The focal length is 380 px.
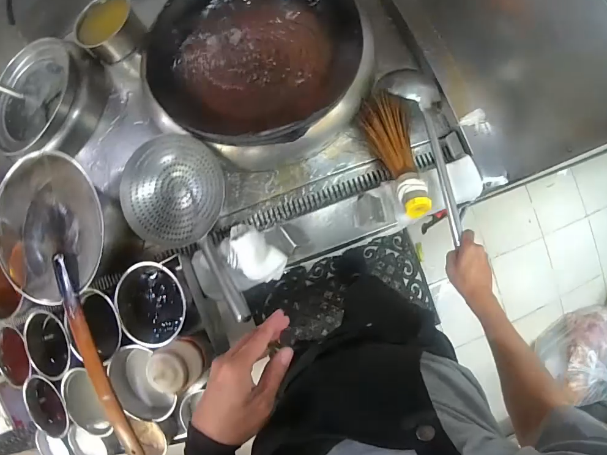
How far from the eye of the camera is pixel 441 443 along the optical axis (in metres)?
0.227

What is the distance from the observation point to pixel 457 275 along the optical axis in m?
0.625

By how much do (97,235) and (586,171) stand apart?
199.0 cm

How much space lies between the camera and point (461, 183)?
0.773 metres

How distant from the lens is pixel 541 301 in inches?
58.15

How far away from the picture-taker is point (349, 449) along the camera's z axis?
26.5 cm

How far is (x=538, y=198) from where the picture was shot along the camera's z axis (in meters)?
1.484

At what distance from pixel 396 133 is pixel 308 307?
3.140 ft

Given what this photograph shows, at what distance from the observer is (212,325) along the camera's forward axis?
2.477ft

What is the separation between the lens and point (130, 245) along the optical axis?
75.0 cm

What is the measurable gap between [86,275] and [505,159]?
0.888m

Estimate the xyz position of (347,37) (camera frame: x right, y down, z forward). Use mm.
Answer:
(89, -413, 738)

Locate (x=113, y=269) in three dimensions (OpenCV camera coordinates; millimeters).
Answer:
(-384, 82, 689)

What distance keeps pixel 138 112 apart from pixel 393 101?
0.625m

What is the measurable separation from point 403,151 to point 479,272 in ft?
0.928

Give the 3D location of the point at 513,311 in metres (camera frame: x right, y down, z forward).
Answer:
(0.952, 0.381, 1.489)

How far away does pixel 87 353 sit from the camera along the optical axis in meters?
0.601

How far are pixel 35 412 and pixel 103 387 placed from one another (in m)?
0.387
